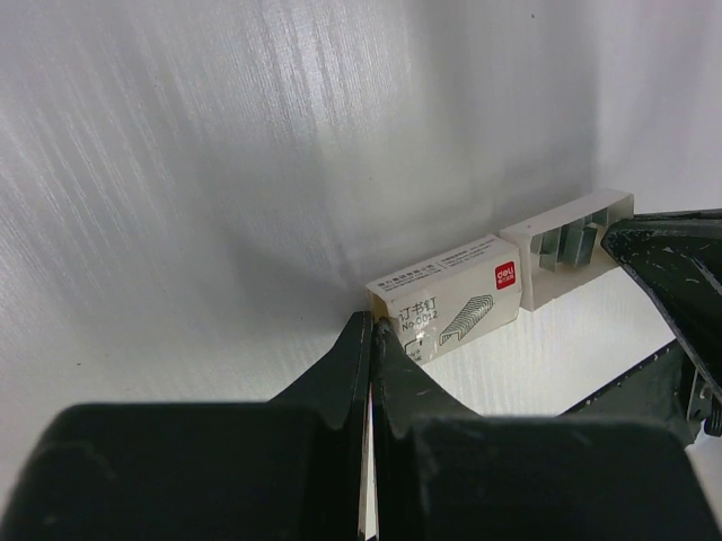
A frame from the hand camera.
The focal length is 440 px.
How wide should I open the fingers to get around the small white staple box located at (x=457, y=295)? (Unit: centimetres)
3.1 centimetres
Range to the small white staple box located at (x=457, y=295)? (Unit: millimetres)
142 millimetres
